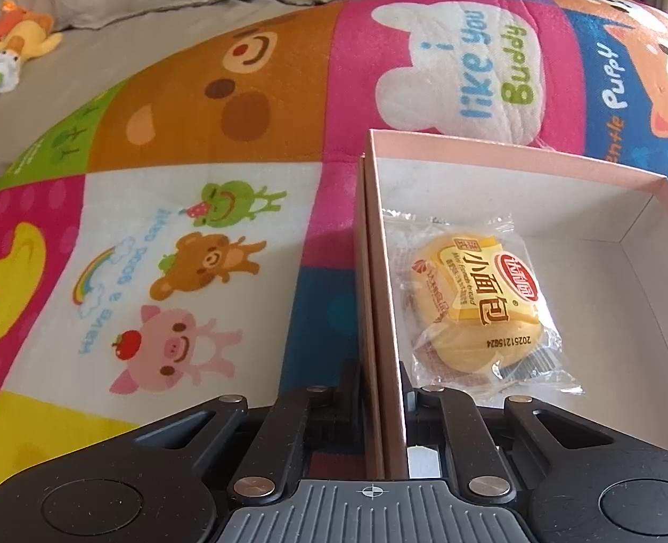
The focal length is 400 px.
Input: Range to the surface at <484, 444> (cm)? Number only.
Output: 6.9
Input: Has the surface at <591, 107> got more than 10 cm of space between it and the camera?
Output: Yes.
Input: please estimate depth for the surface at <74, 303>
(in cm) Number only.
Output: 22.5
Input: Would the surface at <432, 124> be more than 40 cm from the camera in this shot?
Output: No.
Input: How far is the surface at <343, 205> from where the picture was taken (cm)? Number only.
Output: 24.3
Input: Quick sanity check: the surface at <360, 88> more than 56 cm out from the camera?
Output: No.
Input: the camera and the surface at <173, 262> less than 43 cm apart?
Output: Yes.
